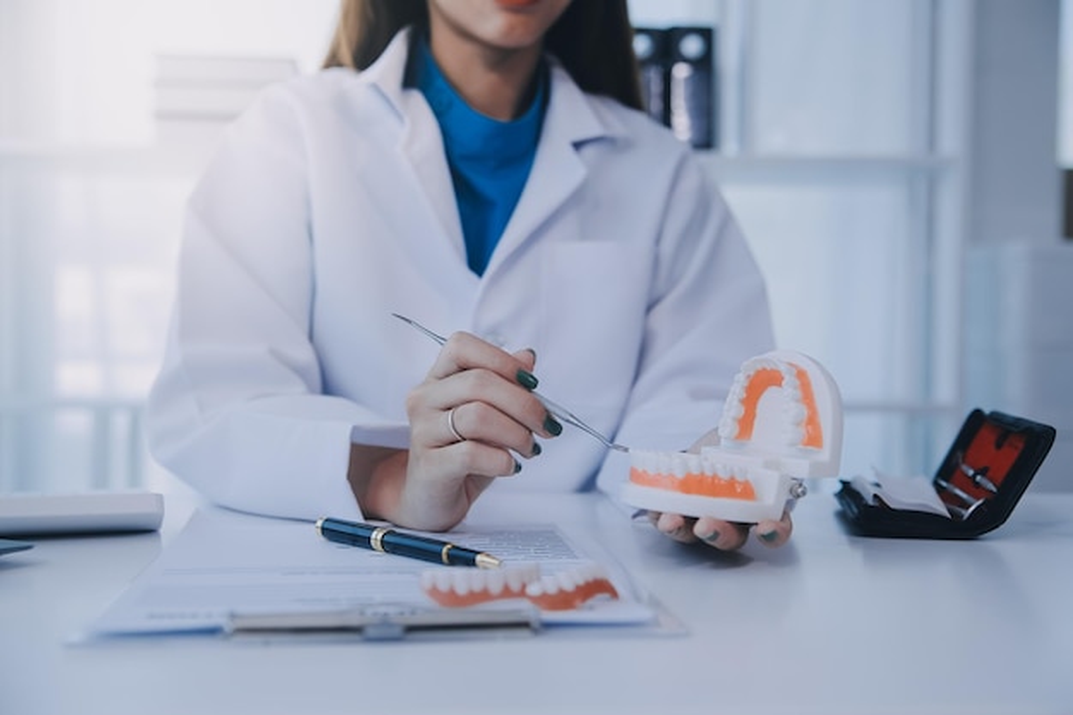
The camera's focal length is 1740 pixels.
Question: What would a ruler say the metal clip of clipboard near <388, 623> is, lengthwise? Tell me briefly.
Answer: close to 11.4 cm

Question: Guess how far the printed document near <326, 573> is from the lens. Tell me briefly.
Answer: Approximately 71.9 cm.

